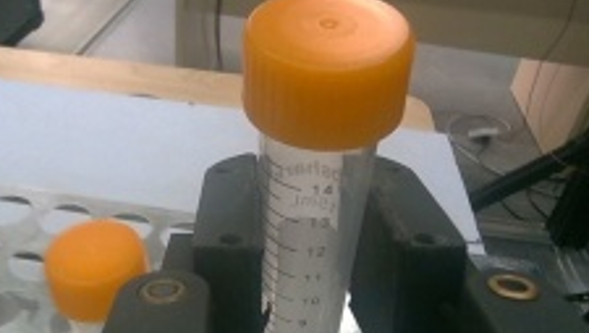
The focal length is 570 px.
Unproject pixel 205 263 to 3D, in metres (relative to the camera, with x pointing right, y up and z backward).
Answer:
(-0.012, -0.013, -0.076)

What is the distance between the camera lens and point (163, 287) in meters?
0.07

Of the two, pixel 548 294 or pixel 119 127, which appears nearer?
pixel 548 294

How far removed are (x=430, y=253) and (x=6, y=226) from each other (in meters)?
0.17

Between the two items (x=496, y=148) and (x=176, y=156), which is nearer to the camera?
(x=176, y=156)

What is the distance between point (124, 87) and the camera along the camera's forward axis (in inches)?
19.18

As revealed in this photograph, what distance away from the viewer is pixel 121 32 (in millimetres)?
2251

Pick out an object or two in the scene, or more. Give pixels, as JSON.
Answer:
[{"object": "orange cap", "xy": [328, 82]}]

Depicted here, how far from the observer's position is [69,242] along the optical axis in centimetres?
11.6

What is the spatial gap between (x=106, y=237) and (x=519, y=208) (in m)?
1.71

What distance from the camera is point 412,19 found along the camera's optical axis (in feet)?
5.09

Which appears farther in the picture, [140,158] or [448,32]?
[448,32]

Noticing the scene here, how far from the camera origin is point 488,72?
238.4 centimetres

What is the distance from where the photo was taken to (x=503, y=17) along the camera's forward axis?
151.9cm

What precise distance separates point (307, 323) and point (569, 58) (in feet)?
5.43

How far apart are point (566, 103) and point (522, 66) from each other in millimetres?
479

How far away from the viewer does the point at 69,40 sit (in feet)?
6.98

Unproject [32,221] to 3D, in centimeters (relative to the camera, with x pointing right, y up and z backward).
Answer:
(-9.6, -2.0, -20.2)
